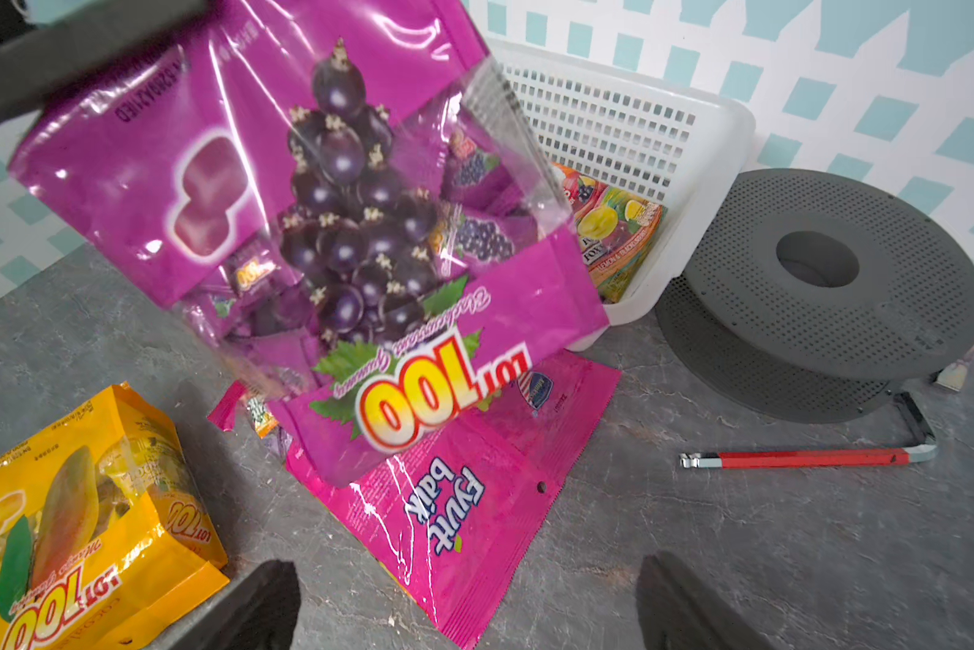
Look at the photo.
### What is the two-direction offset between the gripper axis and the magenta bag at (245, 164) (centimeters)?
left 7.3; up 8.0

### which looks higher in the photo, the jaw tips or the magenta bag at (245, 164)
the magenta bag at (245, 164)

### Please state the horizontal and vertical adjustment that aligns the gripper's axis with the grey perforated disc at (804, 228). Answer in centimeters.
right 27.4; up 2.5

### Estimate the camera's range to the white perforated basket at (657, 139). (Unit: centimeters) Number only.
40.9

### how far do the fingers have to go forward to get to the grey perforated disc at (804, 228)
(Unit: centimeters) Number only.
28.4

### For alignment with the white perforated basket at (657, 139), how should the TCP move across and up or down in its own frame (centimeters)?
right 18.6; up 8.5

